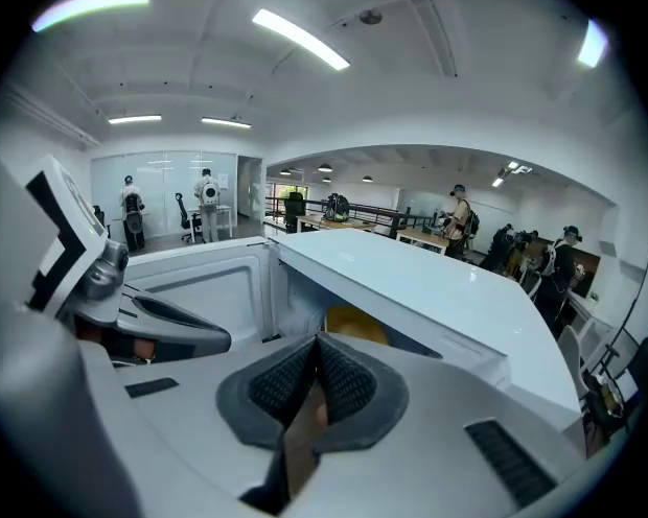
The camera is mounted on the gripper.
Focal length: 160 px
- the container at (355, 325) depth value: 0.353 meters
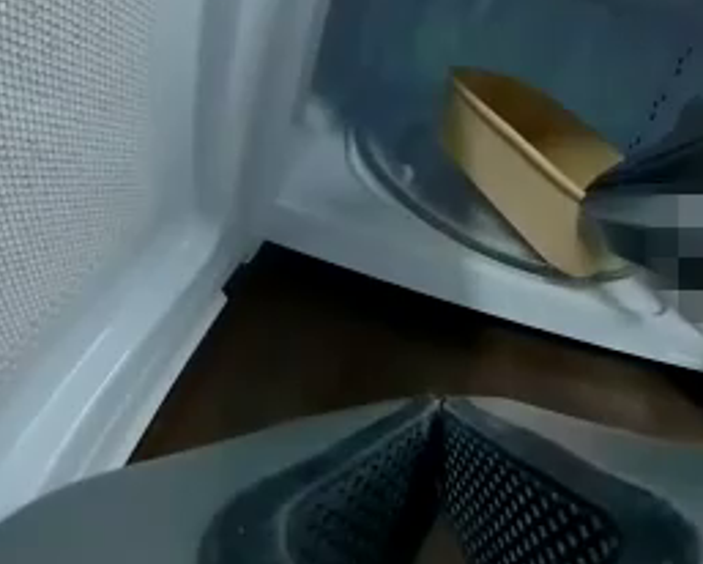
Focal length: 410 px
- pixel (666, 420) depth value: 0.227 meters
